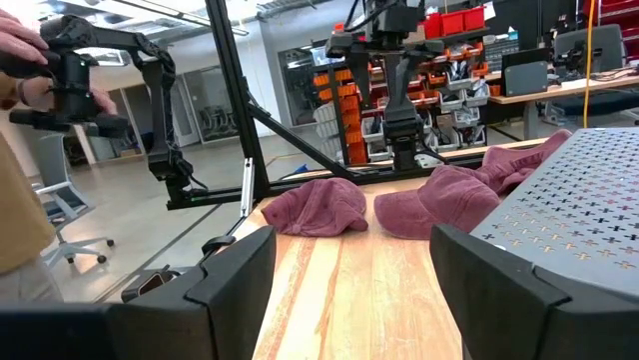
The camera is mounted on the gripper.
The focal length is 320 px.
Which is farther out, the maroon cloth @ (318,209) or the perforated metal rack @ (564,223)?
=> The maroon cloth
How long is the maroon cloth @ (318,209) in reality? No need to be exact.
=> 8 in
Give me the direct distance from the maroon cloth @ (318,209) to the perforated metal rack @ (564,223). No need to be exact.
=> 17 in
